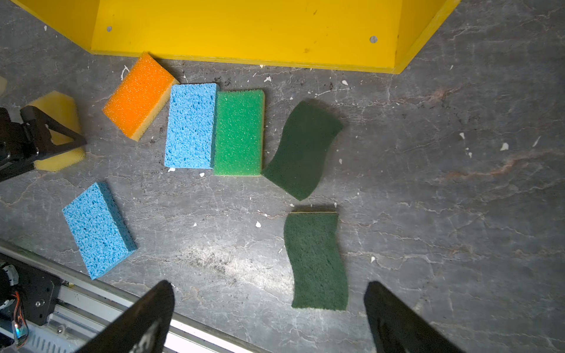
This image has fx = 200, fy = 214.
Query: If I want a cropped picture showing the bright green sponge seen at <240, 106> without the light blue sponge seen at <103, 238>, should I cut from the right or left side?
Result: left
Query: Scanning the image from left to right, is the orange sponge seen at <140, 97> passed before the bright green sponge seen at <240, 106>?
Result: yes
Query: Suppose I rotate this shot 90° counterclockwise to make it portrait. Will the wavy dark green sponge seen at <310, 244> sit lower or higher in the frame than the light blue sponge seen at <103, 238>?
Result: higher
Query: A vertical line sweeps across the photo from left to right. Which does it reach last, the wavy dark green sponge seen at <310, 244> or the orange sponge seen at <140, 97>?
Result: the wavy dark green sponge
